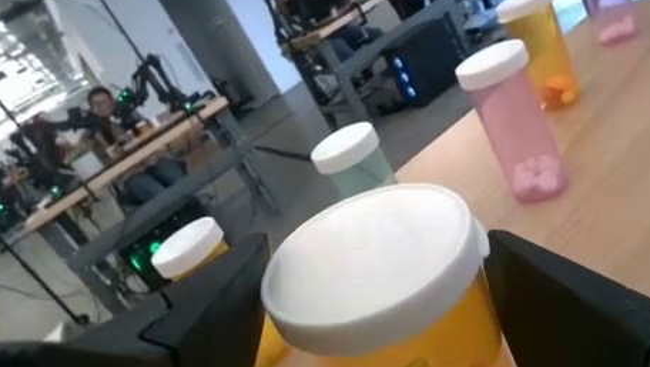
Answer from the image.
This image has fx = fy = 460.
Input: Let me know whether the spot at pixel [295, 0] is farther from the camera than 7.6 metres.
A: No B: Yes
Output: A: No
Input: Let me know whether the spot at pixel [114, 263] is farther from the camera than 1.2 metres.
A: Yes B: No
Output: A: Yes
Input: Let me know whether the spot at pixel [446, 336] is farther from the camera than 0.04 metres.
A: Yes B: No
Output: A: Yes
Input: Let me know whether the spot at pixel [439, 83] is farther from the camera than 8 metres.
A: Yes B: No
Output: B: No
Input: Let me know whether the spot at pixel [520, 336] is farther from the camera than 0.2 metres.
A: No B: Yes
Output: A: No
